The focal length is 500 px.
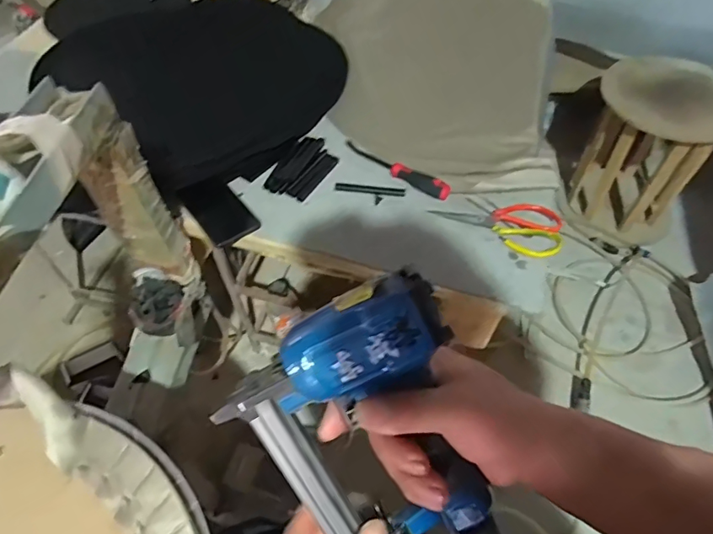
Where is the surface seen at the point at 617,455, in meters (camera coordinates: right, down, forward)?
(0.163, 0.118, 0.313)

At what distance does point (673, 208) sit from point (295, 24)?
3.629ft

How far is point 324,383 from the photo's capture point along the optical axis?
0.276m

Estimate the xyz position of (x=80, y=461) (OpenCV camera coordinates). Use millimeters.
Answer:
(-274, 194, 496)

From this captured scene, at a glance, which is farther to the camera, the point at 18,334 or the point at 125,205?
the point at 18,334

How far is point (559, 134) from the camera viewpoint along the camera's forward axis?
1577mm

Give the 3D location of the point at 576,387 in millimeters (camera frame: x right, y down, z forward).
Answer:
(486, 265, 1103)

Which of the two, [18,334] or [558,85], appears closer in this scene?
[18,334]

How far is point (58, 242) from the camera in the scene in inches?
54.37

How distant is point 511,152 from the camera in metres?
0.909

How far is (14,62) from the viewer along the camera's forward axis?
3.411 ft

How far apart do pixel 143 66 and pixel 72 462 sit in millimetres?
869

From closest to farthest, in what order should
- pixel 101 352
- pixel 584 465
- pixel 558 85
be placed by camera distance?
pixel 584 465
pixel 101 352
pixel 558 85

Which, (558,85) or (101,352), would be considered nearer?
(101,352)

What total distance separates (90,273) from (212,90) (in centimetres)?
59.0

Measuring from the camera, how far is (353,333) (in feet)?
0.887

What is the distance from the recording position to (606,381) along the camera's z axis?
110.8cm

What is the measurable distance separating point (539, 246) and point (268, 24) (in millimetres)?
761

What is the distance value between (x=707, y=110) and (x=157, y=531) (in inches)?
49.55

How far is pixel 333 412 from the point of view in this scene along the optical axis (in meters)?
0.305

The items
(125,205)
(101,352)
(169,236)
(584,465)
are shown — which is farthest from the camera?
(101,352)

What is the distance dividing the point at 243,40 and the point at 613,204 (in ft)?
3.489

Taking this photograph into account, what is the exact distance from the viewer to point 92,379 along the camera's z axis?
43.38 inches
